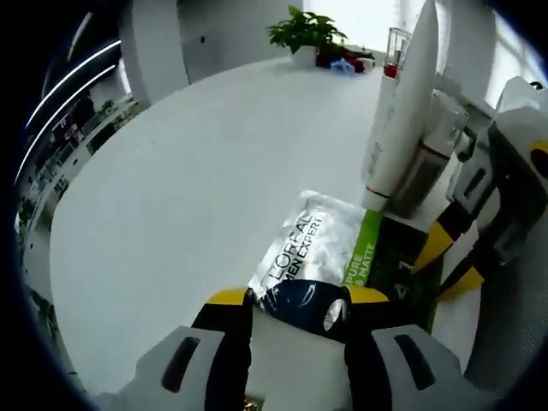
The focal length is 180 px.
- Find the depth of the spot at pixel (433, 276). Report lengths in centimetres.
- roughly 12.0 centimeters
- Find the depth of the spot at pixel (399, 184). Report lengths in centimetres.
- roughly 13.1 centimeters
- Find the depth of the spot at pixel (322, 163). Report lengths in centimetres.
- roughly 21.3 centimeters
